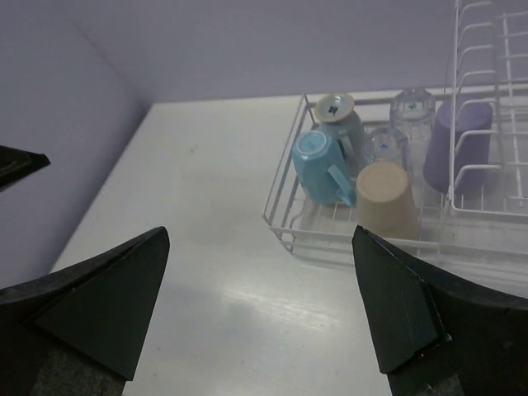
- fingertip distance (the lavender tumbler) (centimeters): 36.2
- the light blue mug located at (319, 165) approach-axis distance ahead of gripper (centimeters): 25.6
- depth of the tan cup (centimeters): 38.7
